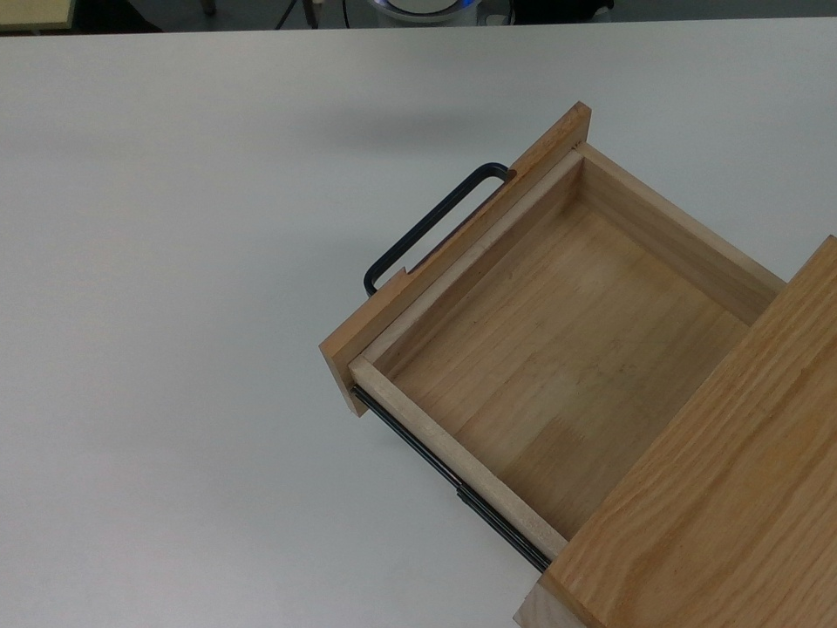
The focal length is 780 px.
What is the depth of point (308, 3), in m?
0.653
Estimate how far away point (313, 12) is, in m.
0.668
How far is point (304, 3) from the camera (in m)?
0.655
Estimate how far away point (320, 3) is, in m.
0.664
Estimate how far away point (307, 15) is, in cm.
66.6
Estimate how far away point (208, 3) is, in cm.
67.3
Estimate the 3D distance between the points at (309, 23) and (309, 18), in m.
0.005
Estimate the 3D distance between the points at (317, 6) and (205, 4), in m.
0.101
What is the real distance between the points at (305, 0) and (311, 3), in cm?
0.8
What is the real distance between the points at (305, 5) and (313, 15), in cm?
1.5
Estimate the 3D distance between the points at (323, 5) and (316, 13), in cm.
1.0
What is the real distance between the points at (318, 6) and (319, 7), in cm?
0.1
